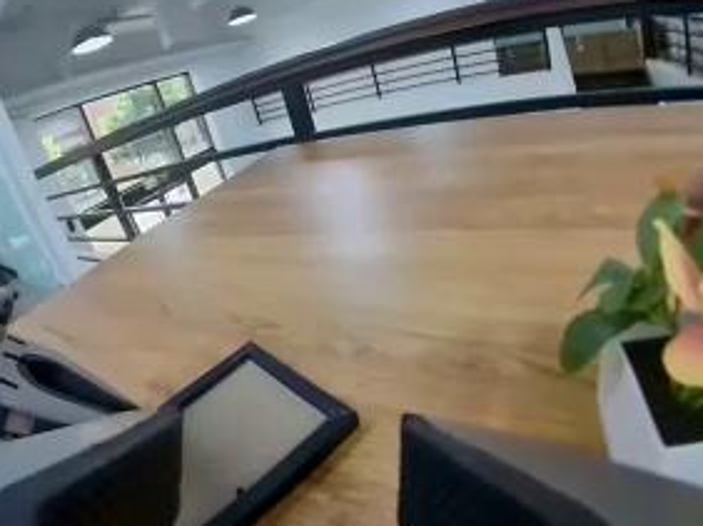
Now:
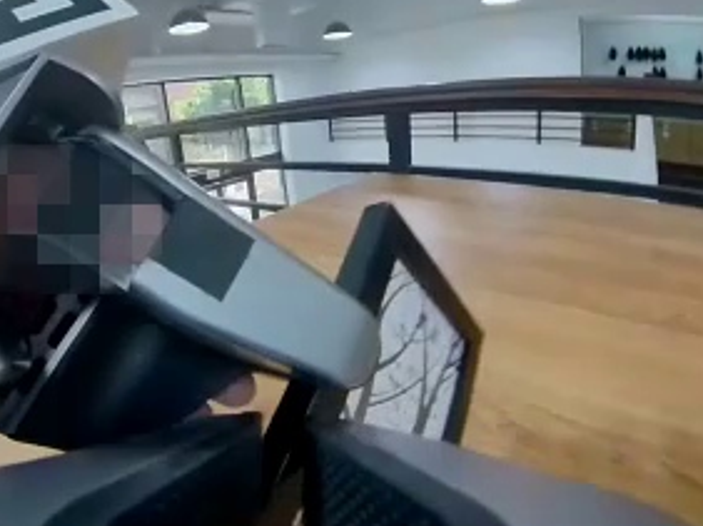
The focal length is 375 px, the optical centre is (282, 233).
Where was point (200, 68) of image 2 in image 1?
[114, 81]
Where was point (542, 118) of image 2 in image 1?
[456, 58]
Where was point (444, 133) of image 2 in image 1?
[368, 92]
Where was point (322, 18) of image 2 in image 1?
[224, 6]
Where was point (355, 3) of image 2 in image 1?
out of view
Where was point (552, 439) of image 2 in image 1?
[404, 356]
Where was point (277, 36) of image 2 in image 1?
[183, 33]
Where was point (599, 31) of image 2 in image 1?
out of view
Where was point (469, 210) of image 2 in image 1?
[359, 162]
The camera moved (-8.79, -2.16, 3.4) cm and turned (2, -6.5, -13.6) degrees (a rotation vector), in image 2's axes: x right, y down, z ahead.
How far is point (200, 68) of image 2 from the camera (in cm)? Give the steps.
Match in image 1: (114, 81)
Lens distortion: too large to triangulate
Estimated depth ≈ 525.3 cm
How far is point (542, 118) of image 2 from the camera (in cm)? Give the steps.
Match in image 1: (456, 58)
Lens distortion: too large to triangulate
Estimated depth ≈ 473.1 cm
